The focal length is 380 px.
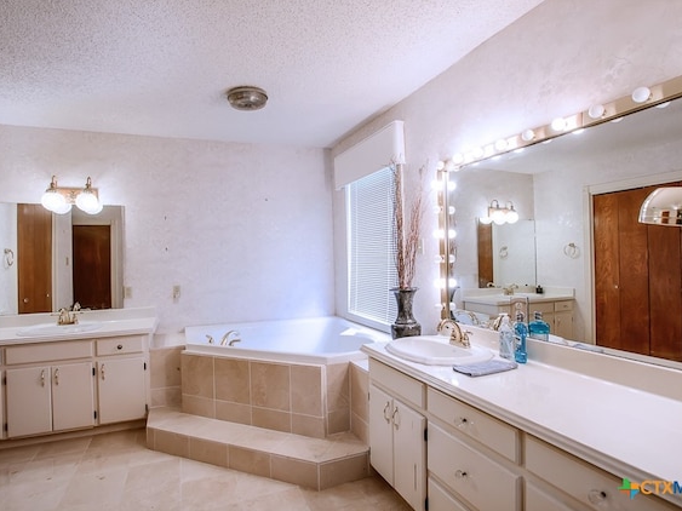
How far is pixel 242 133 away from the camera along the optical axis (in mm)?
3517

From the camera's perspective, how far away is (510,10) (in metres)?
1.79

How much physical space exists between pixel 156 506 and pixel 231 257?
220cm

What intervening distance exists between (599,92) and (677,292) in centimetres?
82

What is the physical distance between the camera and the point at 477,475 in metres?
1.35

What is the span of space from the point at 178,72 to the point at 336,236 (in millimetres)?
2217

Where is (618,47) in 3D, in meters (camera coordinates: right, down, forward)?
(1.06, -0.79, 1.45)

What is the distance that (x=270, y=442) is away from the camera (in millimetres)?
2391

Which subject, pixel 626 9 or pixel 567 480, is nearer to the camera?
pixel 567 480

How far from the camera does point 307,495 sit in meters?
2.09

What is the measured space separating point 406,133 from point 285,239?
1.75 metres

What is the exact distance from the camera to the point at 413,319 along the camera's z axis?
99.0 inches

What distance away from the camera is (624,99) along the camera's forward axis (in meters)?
1.42

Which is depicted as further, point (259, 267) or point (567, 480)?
point (259, 267)

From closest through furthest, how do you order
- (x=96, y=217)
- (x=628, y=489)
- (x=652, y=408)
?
(x=628, y=489) → (x=652, y=408) → (x=96, y=217)

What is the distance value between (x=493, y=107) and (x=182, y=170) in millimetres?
2828

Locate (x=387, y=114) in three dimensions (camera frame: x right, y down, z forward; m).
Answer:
(0.37, -1.13, 3.02)

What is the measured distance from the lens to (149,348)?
2972 mm

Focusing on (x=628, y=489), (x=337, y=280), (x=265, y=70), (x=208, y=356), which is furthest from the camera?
(x=337, y=280)

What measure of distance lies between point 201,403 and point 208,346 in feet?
1.37

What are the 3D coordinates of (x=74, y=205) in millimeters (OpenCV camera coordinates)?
(-2337, -441, 3250)

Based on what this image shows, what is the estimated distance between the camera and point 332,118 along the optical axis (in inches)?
125

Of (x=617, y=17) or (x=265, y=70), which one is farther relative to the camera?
(x=265, y=70)
